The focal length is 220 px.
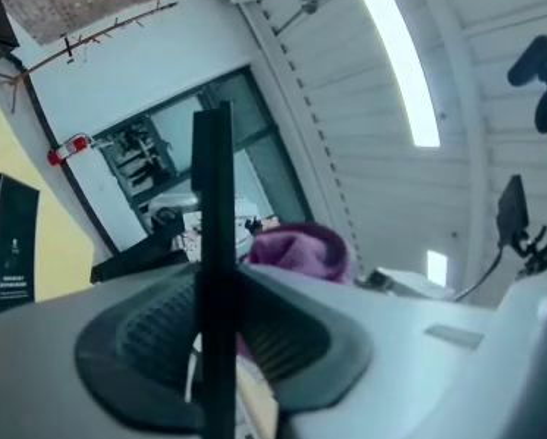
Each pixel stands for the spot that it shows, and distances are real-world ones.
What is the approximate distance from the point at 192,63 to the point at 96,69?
104.5 cm

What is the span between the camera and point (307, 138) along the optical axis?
2.617 meters

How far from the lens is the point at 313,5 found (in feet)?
3.739

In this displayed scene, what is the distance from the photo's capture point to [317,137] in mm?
2680

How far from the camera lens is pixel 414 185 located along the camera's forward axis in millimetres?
2055

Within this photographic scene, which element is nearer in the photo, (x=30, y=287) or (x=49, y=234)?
(x=30, y=287)

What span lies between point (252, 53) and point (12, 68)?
2652 mm

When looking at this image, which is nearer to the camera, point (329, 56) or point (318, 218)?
point (329, 56)

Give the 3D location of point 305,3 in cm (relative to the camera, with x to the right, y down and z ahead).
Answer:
(34.4, -148.4, 114.5)

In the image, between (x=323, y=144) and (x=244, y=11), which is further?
(x=323, y=144)

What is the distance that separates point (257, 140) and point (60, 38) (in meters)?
2.586

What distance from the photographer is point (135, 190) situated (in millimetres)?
2140

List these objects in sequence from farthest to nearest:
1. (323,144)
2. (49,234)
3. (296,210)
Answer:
(296,210)
(323,144)
(49,234)

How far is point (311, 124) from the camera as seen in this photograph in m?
2.588

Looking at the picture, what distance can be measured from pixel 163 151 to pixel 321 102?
1891 millimetres

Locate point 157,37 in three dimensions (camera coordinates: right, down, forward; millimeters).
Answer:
(-1110, -1846, 1536)

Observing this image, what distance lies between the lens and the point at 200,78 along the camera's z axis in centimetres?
192.6

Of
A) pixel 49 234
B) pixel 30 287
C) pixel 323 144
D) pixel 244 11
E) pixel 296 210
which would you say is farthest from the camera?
pixel 296 210

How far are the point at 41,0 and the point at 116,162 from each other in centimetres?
173.9

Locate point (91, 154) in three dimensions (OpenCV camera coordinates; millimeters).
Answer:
(-1875, -593, 1723)

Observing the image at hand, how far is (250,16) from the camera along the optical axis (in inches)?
72.34

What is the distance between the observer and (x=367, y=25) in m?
1.326

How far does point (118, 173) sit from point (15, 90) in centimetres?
134.4
